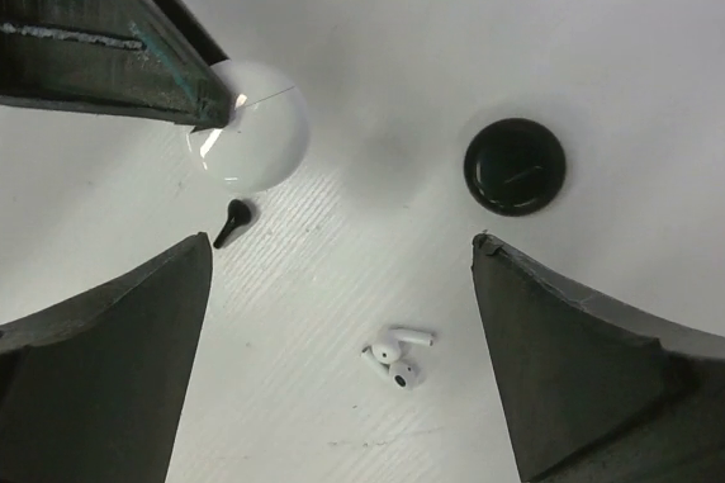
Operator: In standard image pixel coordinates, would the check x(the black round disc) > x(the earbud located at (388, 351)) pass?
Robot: Yes.
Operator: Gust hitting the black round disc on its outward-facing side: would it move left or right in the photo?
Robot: Left.
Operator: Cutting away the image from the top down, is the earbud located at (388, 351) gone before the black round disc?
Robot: No.
